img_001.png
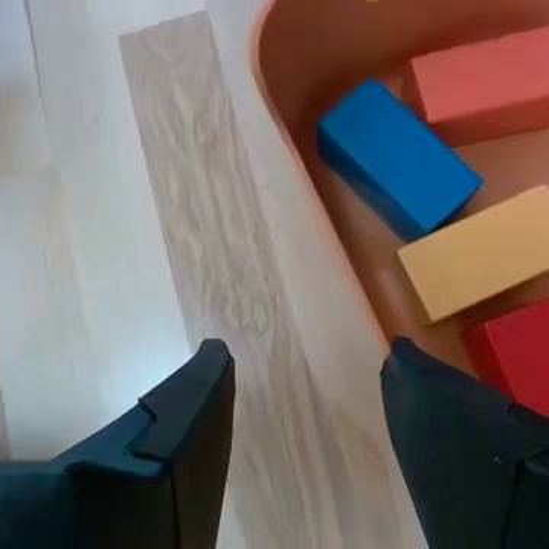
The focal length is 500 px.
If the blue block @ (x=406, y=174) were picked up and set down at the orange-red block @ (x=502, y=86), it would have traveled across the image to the right.
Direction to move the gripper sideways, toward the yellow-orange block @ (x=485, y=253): right.
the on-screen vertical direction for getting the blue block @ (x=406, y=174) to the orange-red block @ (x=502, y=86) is up
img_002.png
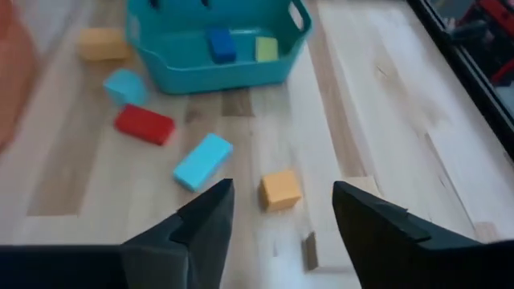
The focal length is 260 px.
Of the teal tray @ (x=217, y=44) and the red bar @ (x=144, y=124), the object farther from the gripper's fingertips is the teal tray.
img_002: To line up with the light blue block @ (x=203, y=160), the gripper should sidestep left.
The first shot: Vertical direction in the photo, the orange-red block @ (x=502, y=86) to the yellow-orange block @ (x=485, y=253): down.
